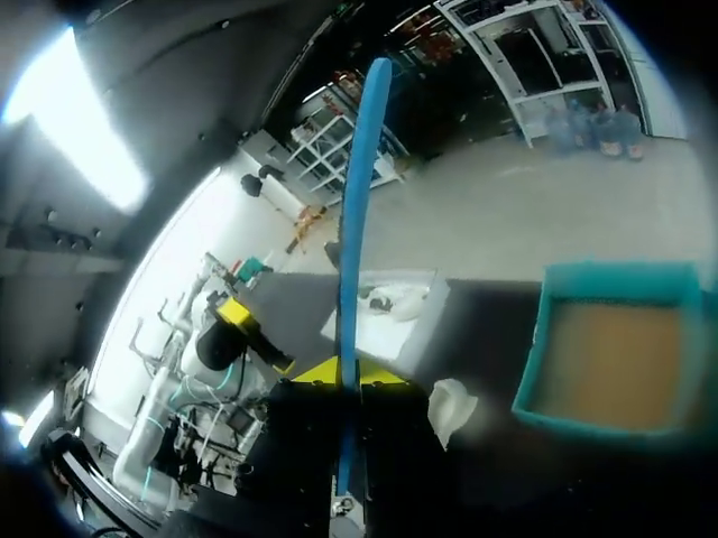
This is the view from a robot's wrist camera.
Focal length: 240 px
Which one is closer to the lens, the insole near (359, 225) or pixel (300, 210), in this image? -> insole near (359, 225)
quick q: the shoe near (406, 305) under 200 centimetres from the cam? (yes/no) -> Yes
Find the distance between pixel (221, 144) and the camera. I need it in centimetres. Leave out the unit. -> 400.8
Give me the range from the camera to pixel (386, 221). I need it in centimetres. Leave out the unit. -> 312.4
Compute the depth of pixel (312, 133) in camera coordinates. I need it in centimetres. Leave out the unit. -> 376.1
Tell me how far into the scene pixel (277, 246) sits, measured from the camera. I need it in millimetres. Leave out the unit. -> 4853
